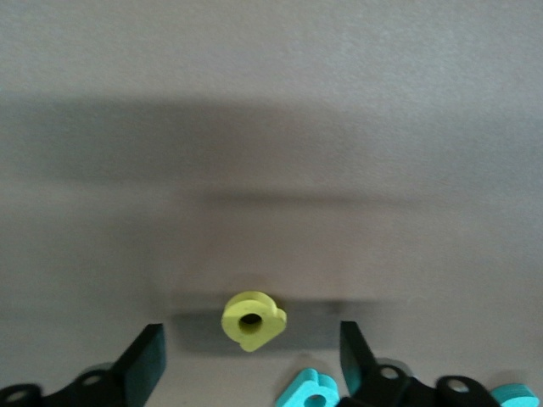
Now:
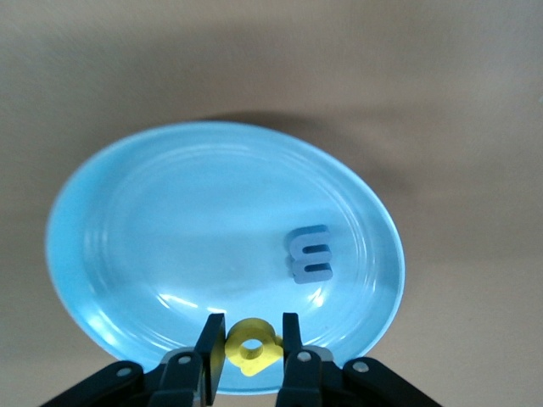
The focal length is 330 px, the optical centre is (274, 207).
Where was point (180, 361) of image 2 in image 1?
on the gripper
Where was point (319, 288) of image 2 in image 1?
out of view
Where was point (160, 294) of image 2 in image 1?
out of view
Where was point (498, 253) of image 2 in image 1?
[50, 305]
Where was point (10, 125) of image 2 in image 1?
out of view
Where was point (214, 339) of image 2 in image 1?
on the gripper
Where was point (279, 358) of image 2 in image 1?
moved
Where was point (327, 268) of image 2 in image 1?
out of view
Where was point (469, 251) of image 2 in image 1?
[8, 299]
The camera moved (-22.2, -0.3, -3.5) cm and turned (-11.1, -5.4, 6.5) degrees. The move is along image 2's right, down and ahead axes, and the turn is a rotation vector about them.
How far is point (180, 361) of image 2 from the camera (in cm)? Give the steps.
In image 1: it moves with the camera, so can't triangulate
Depth ≈ 11.6 cm
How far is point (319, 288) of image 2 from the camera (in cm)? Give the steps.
In image 1: out of view, so can't triangulate
Depth ≈ 20.8 cm
